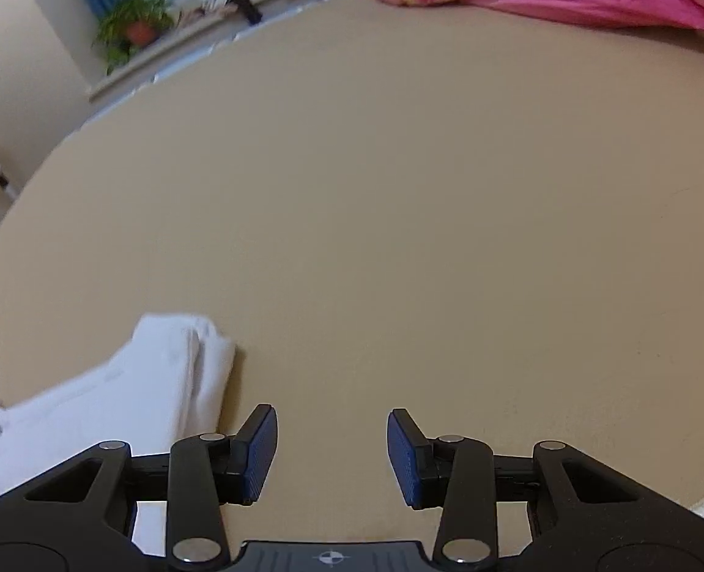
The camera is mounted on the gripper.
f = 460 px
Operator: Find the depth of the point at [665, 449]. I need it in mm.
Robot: Approximately 199 millimeters.
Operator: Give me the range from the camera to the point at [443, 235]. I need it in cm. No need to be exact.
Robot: Looks like 37 centimeters.
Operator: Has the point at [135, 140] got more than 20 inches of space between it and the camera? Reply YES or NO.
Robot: YES
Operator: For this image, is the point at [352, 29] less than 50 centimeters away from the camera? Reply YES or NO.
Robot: NO
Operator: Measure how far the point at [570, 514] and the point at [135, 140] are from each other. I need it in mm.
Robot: Around 1073 millimeters, point to point.
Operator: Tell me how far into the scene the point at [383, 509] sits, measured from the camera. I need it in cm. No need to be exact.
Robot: Its depth is about 24 centimeters.
